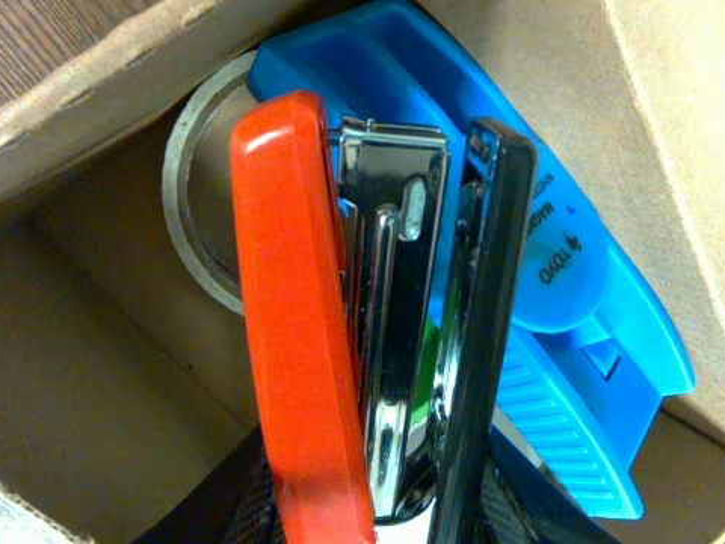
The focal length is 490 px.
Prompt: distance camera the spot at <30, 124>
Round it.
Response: Maybe 7 cm.

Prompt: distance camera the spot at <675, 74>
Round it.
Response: Maybe 11 cm.

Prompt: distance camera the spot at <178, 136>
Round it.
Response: Maybe 14 cm.

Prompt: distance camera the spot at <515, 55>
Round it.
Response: Maybe 12 cm.

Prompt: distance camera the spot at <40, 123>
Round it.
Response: Maybe 7 cm.

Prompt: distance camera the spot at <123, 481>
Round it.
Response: Maybe 11 cm.

